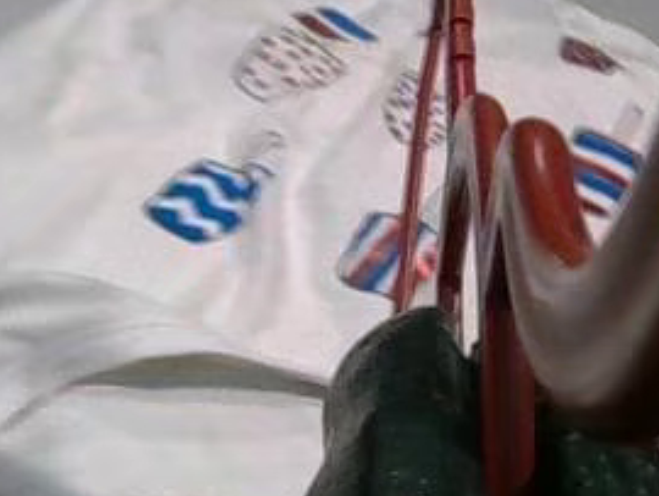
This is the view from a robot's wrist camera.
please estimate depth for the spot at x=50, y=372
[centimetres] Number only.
28.0
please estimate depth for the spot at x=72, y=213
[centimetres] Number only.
35.0
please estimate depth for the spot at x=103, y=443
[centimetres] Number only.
27.2
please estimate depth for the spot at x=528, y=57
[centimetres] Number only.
50.8
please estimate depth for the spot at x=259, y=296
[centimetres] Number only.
33.6
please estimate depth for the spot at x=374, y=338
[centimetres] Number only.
8.3
